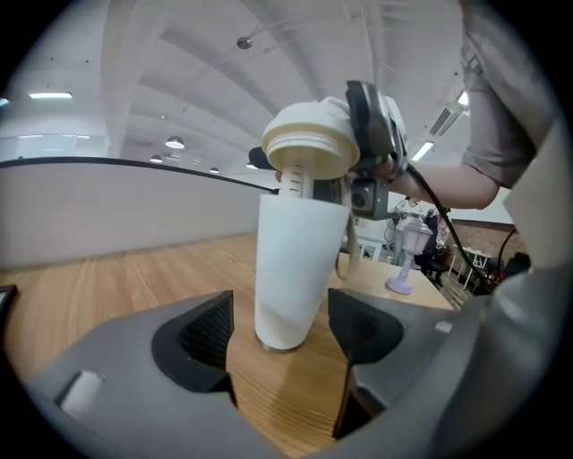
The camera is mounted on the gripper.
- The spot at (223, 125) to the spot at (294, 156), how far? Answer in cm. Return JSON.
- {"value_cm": 591.1}
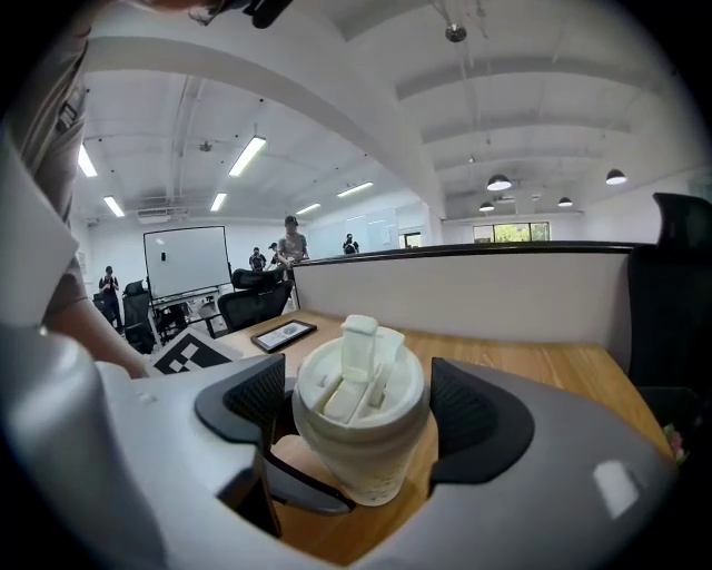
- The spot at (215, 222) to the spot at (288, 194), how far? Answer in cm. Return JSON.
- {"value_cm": 283.1}
